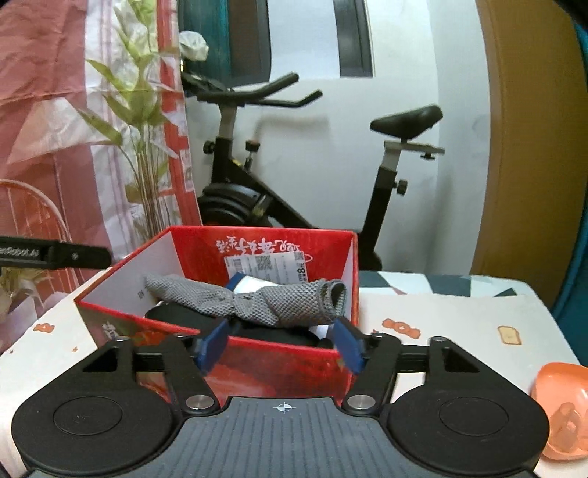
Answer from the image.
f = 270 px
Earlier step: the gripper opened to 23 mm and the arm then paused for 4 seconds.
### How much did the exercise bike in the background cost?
I can't tell the bike's price from this photo.

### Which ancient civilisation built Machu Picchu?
The Inca

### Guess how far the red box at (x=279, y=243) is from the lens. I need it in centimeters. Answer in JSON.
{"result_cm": 40.3}

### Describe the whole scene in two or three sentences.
An open red box with grey and dark cloth inside sits on a light table with printed pictures on it, in front of an open black gripper. An orange bowl is on the right side of the table. Behind the table are a black exercise bike, a pale wall and a pink curtain with a plant design.

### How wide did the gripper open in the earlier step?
23 mm

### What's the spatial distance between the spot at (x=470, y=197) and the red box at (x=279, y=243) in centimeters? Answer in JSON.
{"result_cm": 61.6}

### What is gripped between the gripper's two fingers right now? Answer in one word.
Nothing

